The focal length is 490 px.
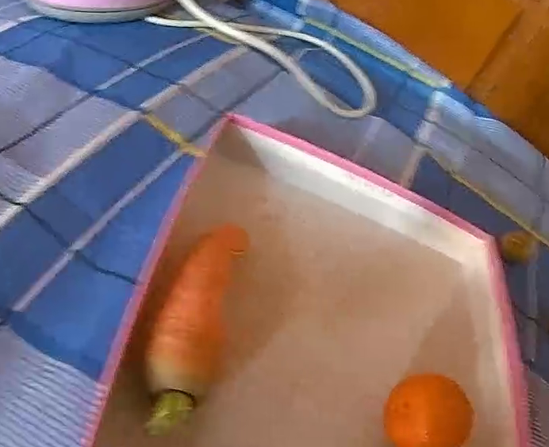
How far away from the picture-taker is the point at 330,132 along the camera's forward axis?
1.192 ft

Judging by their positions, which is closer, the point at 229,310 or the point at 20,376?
the point at 20,376

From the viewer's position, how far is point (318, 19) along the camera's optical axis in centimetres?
50.2

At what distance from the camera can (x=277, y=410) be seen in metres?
0.19

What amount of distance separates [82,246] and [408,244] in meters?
0.20

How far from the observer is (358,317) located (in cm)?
24.5

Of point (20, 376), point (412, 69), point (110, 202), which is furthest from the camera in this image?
point (412, 69)

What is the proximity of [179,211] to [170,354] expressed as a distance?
0.232 feet

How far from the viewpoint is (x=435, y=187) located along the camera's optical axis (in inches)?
14.57

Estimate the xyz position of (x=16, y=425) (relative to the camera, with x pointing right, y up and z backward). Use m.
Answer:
(-0.099, -0.071, -0.154)

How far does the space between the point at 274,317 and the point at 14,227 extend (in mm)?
133

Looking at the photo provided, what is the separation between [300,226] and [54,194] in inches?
5.32

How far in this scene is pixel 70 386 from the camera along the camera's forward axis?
17.3 cm

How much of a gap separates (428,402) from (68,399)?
0.479 ft

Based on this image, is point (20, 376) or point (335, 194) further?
point (335, 194)

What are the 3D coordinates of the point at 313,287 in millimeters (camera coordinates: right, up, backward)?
(20, -32, -248)

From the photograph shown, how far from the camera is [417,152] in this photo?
0.39 m

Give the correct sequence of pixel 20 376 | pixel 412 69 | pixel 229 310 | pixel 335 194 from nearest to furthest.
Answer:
pixel 20 376
pixel 229 310
pixel 335 194
pixel 412 69

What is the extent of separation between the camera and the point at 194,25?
1.369 feet

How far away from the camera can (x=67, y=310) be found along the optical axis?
0.20 meters

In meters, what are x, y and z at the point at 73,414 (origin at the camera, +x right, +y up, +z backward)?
(-0.079, -0.070, -0.166)

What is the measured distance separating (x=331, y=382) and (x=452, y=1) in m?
0.43

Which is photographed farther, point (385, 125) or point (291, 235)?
point (385, 125)
